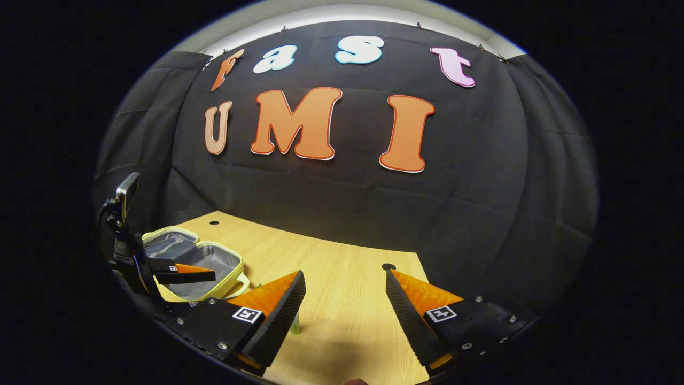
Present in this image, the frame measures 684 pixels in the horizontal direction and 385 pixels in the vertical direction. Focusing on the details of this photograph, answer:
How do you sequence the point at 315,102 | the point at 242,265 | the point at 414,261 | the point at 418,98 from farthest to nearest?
the point at 414,261, the point at 315,102, the point at 418,98, the point at 242,265

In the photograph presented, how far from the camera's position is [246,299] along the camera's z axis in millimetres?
83

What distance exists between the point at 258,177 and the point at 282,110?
1.057 feet

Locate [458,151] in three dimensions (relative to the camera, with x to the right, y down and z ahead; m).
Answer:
(0.396, -0.179, 0.481)

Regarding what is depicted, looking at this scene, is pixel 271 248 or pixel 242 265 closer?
pixel 242 265

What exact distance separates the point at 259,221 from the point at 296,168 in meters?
0.362

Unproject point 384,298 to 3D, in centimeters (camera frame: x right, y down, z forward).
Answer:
(11.3, 32.5, 39.5)

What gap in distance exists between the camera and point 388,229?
0.631m

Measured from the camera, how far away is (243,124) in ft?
1.907

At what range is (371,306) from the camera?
0.364m

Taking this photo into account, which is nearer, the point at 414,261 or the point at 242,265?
the point at 242,265

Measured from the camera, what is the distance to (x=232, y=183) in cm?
68.9

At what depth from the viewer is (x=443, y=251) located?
608mm

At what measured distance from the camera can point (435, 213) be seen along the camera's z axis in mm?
573

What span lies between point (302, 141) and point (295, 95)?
217 mm

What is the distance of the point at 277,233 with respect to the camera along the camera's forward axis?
700mm

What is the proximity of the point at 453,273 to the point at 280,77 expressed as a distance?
1259 mm

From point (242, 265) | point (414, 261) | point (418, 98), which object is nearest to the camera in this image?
point (242, 265)

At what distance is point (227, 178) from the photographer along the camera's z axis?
0.686m

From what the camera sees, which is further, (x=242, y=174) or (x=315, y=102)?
(x=242, y=174)

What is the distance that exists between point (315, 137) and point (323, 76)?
0.914ft

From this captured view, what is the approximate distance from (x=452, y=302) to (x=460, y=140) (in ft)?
1.952

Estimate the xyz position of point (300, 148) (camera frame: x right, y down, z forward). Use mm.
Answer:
(-156, -195, 576)
